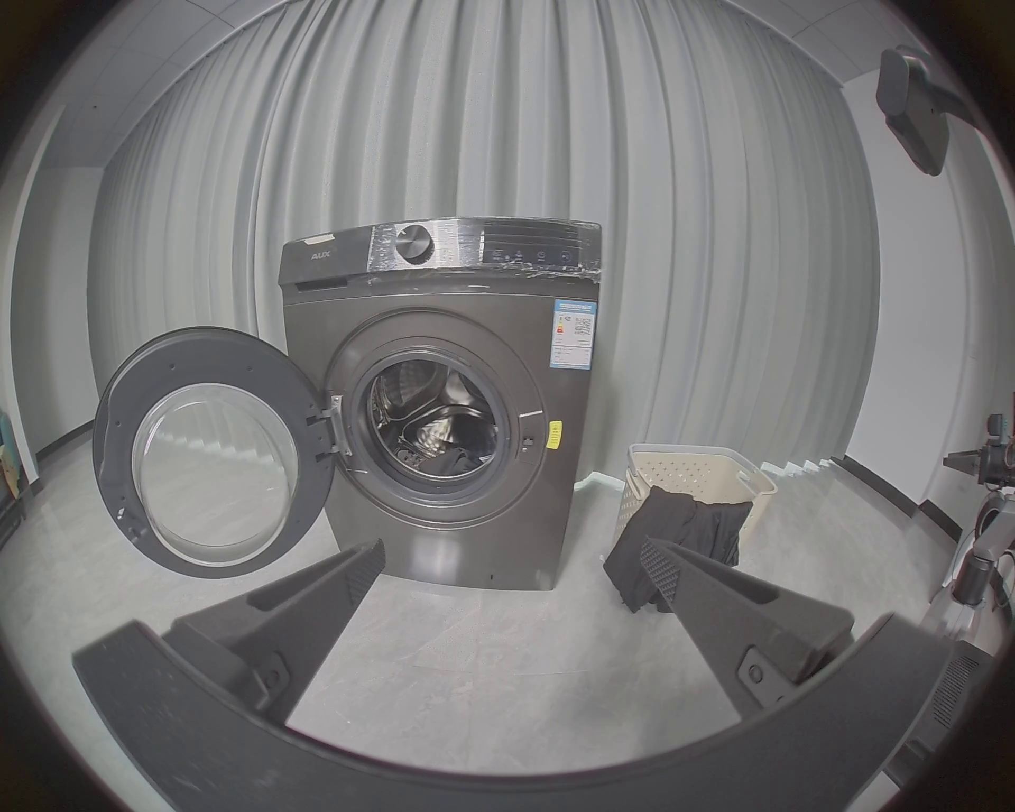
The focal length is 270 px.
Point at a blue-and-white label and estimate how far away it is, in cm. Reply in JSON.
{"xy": [572, 317], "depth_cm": 41.9}
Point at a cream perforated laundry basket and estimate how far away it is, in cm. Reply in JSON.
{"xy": [713, 474], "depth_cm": 73.2}
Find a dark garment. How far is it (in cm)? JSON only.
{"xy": [695, 525], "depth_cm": 48.1}
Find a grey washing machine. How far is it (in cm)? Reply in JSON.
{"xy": [421, 410], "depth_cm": 81.6}
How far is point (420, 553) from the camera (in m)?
0.604
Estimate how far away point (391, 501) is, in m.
0.563
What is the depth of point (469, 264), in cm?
39.0
